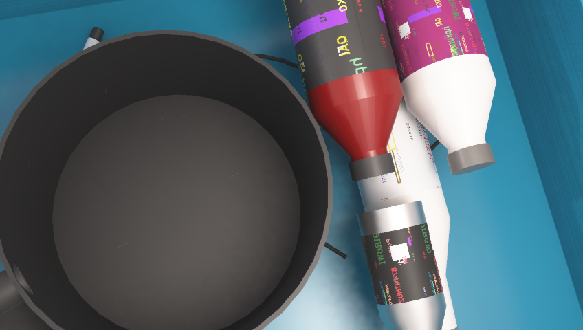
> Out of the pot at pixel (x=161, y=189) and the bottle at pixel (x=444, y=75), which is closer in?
The bottle.
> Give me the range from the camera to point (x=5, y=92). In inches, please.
Approximately 19.0in.
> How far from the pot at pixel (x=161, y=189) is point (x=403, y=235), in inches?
Approximately 7.6in.
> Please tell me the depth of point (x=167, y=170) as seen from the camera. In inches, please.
Approximately 18.8in.
